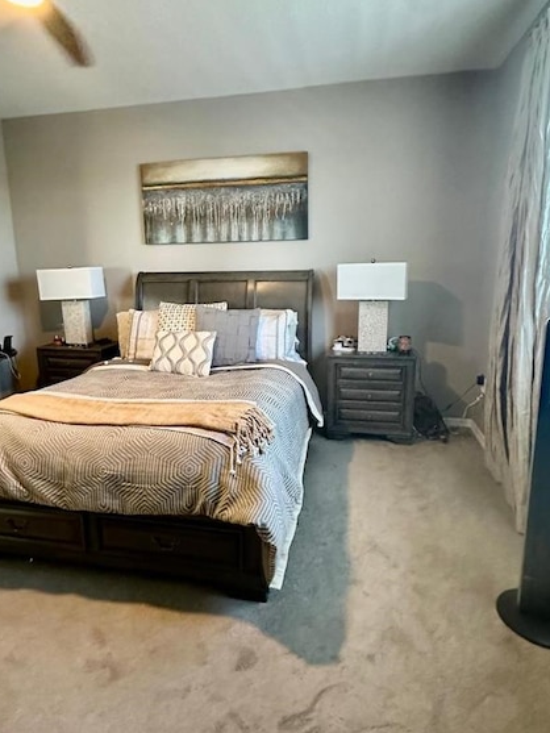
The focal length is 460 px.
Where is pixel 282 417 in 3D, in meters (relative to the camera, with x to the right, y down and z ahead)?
(0.03, 0.25, 2.33)

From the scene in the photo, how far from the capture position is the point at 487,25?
2734mm

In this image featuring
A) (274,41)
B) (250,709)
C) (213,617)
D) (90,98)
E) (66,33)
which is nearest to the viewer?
(250,709)

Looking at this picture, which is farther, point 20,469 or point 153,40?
point 153,40

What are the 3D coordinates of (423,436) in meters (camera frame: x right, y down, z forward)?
(1.14, 0.53, 3.64)

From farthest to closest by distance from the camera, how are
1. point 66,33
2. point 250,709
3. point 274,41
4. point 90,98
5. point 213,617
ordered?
1. point 90,98
2. point 274,41
3. point 66,33
4. point 213,617
5. point 250,709

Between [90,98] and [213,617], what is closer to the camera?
[213,617]

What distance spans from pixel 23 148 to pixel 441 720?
4.98 m

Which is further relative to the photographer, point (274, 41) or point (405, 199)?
point (405, 199)

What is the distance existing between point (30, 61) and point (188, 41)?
43.9 inches

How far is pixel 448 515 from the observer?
2.59 m

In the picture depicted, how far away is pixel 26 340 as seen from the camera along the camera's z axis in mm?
4442

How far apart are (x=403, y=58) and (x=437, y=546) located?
3.16 m

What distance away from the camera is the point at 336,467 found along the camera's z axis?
10.3 ft

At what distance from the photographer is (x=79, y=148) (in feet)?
13.2

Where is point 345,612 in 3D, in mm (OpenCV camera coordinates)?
(276, 983, 1895)

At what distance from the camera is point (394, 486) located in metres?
2.90

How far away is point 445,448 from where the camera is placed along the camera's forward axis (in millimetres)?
3466

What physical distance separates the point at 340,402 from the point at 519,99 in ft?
7.25

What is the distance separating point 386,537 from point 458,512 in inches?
19.9

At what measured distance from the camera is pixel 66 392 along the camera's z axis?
2.49m

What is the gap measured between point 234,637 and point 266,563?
28 cm

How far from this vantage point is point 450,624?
6.03ft
